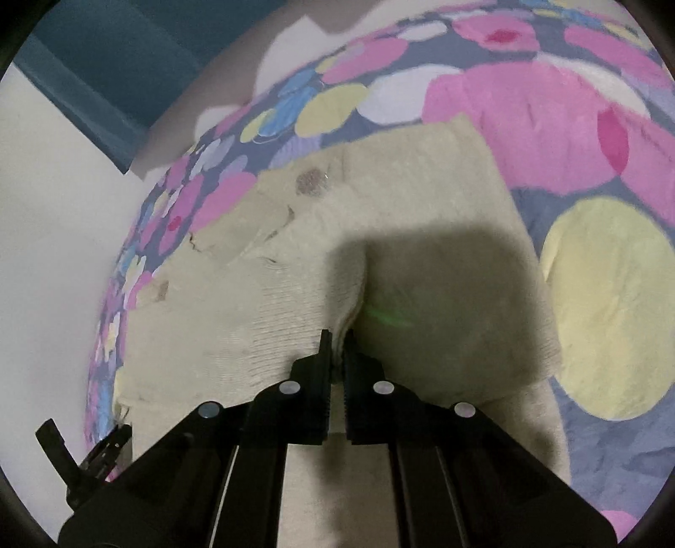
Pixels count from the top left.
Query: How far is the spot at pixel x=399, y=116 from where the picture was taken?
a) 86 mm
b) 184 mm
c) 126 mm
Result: b
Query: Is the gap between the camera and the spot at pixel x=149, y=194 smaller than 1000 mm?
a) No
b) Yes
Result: b
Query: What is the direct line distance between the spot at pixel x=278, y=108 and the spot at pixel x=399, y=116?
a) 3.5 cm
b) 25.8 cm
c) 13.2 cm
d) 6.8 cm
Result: b
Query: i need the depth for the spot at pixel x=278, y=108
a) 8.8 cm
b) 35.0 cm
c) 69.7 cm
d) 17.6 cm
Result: b
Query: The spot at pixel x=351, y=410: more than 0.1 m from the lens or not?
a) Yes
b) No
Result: b
